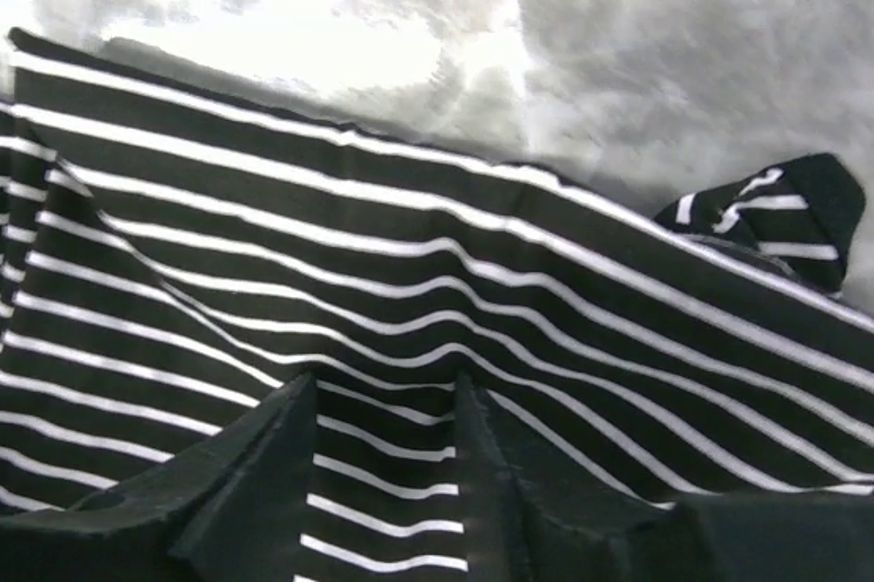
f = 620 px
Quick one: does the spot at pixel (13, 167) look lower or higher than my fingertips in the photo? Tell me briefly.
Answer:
In the photo, the spot at pixel (13, 167) appears higher than the fingertips.
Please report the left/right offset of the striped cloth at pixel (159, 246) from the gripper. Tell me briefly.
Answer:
Roughly 2.0in to the left.
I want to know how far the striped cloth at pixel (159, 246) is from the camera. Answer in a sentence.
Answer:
It's roughly 5.5in from the lens.
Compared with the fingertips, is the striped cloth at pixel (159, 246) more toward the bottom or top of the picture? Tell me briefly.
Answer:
The striped cloth at pixel (159, 246) is closer to the top edge than the fingertips.
